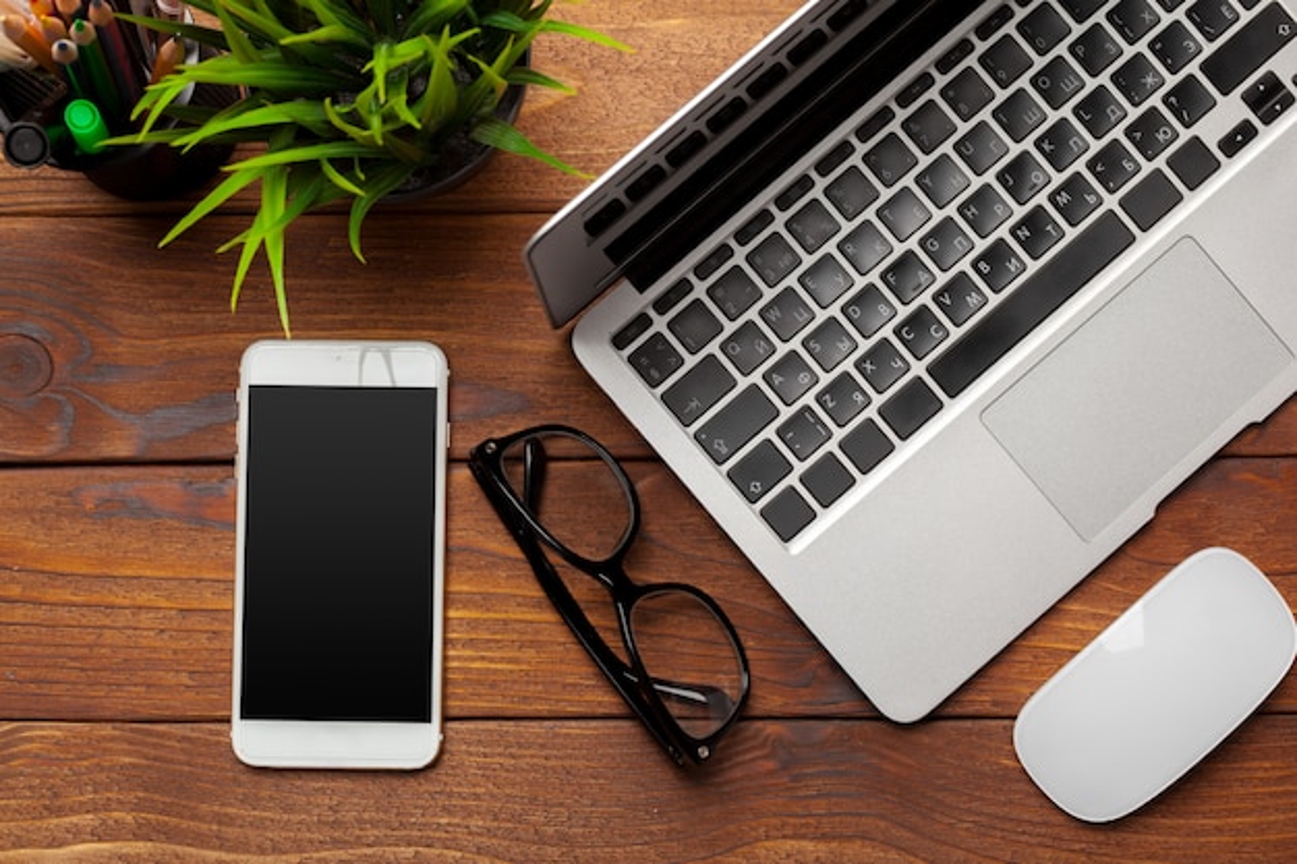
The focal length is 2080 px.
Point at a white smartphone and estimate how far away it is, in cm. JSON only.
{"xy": [338, 554], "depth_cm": 77.2}
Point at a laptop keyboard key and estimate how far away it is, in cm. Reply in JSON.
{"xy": [1030, 303], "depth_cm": 75.8}
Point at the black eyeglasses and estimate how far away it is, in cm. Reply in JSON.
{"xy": [647, 618], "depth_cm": 77.7}
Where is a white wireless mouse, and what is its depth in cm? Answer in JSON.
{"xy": [1157, 688], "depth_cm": 74.9}
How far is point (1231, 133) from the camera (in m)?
0.754
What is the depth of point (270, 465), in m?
0.771
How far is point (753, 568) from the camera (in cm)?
77.3
